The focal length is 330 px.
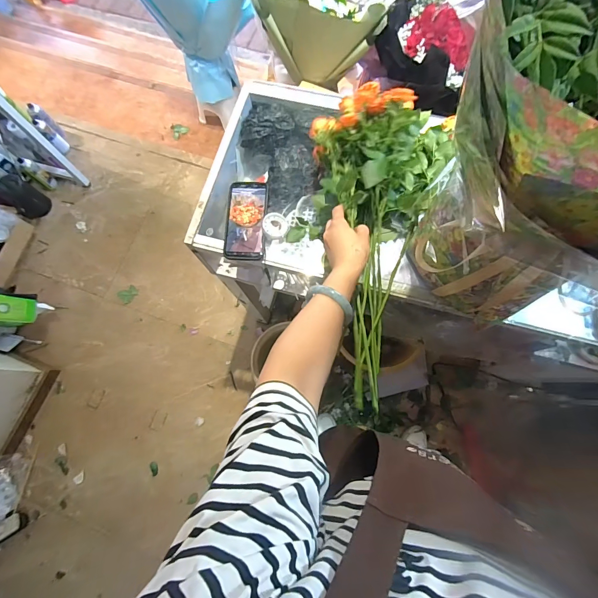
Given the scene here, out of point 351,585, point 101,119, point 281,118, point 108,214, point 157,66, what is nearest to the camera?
point 351,585

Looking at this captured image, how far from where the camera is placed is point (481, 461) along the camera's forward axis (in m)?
1.252

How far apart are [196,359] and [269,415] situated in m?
1.117

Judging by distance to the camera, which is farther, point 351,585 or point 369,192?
point 369,192

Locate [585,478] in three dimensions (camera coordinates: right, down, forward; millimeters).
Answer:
(871, 548, 1011)

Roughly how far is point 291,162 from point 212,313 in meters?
0.843

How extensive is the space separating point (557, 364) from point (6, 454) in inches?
68.81

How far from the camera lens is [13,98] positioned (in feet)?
6.001

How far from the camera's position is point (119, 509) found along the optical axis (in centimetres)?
120.4

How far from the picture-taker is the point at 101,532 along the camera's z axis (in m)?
1.192

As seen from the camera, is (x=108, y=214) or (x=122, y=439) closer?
(x=122, y=439)

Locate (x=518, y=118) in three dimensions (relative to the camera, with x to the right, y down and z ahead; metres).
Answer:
(0.133, -0.109, 0.202)

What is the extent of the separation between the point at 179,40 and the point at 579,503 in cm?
221.7

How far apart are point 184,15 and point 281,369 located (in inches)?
62.01

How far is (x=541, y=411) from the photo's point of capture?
125.9 cm

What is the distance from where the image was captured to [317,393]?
0.365 metres

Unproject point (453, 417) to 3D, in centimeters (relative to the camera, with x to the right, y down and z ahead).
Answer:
(59.3, 45.4, 127.4)

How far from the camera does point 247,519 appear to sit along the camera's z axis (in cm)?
20.5

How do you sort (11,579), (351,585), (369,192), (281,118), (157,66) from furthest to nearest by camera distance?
(157,66), (11,579), (281,118), (369,192), (351,585)

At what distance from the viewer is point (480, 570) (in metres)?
0.213

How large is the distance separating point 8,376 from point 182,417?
23.61 inches

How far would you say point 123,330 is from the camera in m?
1.361

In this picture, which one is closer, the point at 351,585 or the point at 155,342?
the point at 351,585
